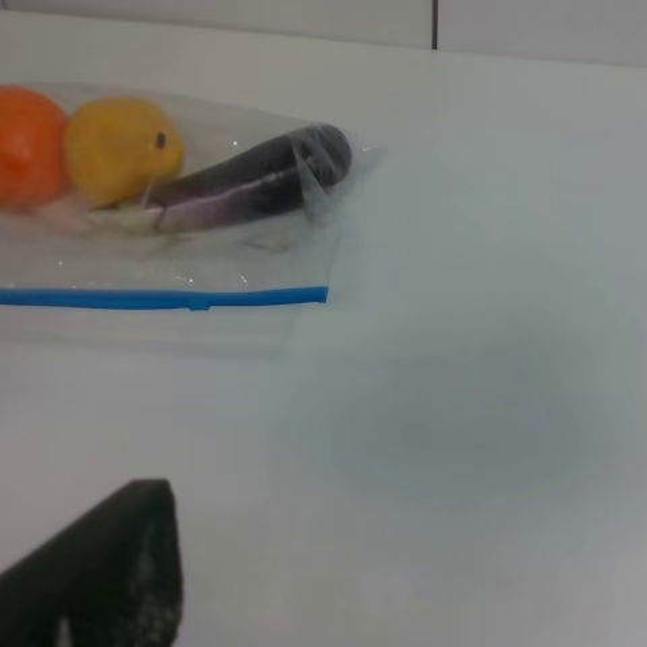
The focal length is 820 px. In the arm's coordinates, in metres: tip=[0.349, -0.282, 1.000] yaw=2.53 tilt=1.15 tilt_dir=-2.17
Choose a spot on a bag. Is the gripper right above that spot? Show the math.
Bag: at (177, 258)
Spot straight below the gripper: below the picture
Error right in the picture ≈ -0.157 m
Error up in the picture ≈ 0.332 m
Picture right, in the arm's axes = (cos(yaw), sin(yaw)) = (cos(2.53), sin(2.53)) = (-0.819, 0.574)
Picture up, in the arm's axes = (-sin(yaw), cos(yaw)) = (-0.574, -0.819)
Move = error right × picture right + error up × picture up = -0.157 × (-0.819, 0.574) + 0.332 × (-0.574, -0.819) = (-0.062, -0.362) m
New position = tip + move = (0.349, -0.282) + (-0.062, -0.362) = (0.287, -0.644) m
Distance to move = √((-0.062)² + (-0.362)²) = 0.367 m
Lined up (within 0.02 m)? 0.367 ≥ 0.02, so no
